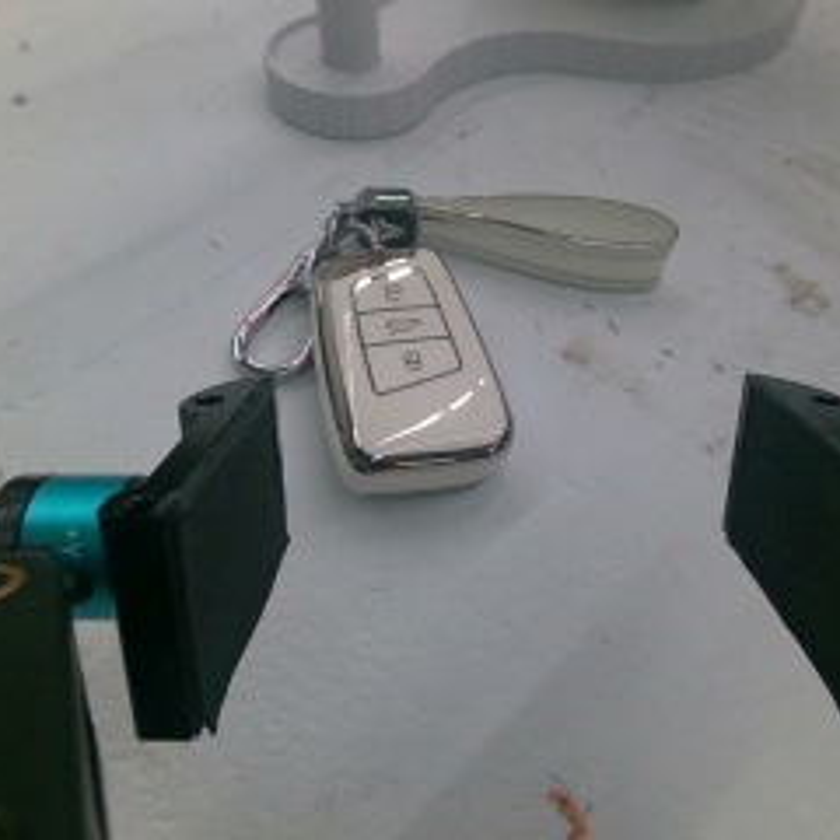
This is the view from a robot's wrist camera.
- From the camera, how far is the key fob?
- About 17.0 centimetres.
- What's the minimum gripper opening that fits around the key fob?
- About 3.9 centimetres.
